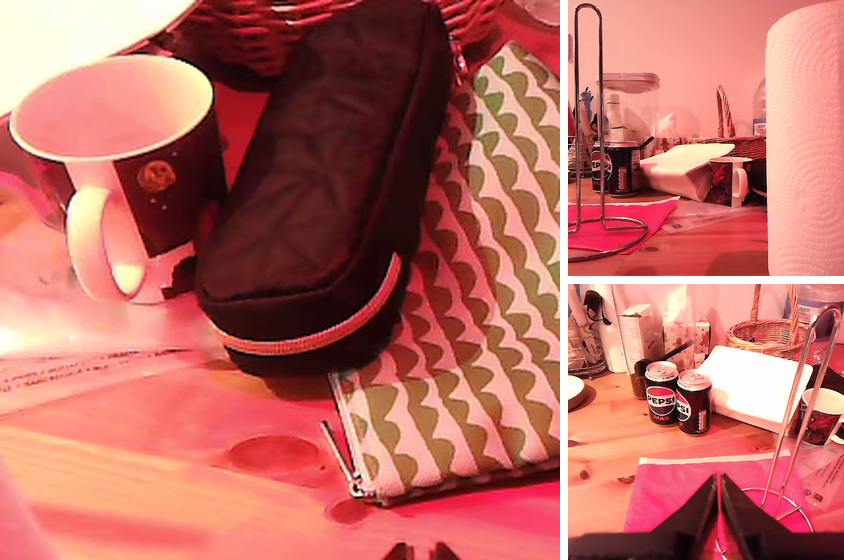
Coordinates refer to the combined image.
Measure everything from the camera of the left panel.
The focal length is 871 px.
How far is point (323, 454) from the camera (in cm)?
33.0
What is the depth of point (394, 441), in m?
0.313
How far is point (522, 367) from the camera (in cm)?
32.3
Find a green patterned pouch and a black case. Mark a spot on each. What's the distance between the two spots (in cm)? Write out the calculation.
Green patterned pouch: at (549, 288), depth ~ 35.3 cm
Black case: at (325, 180), depth ~ 34.7 cm
Gap across the image ~ 9.9 cm
Depth gap = 35.3 - 34.7 = 0.6 cm
Straight-line distance = sqrt(gap across the image**2 + depth gap**2) = sqrt(9.9**2 + 0.6**2) = 9.9 cm
